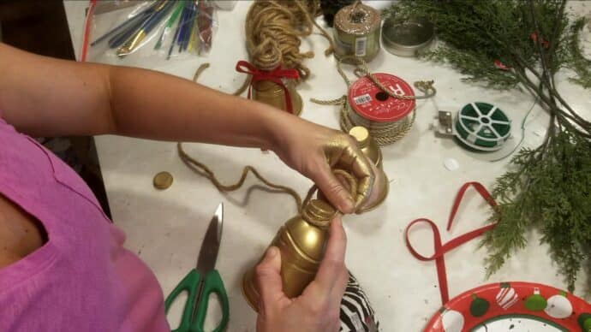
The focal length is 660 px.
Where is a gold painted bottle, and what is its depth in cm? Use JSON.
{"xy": [297, 250], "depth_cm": 62.2}
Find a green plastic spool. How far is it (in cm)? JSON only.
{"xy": [482, 127], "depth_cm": 79.5}
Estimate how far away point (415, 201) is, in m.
0.765
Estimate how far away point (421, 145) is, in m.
0.810
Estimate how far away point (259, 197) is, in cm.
78.4
